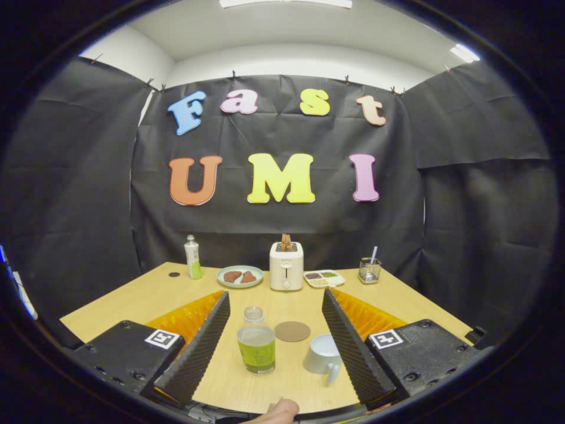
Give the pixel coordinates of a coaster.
column 293, row 330
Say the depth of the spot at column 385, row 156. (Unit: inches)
37.6 in
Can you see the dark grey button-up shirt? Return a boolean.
false
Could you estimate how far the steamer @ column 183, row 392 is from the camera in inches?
not in view
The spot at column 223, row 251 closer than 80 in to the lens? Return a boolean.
true
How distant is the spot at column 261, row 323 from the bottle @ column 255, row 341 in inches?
1.3 in
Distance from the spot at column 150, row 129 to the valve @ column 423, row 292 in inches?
no valve in view
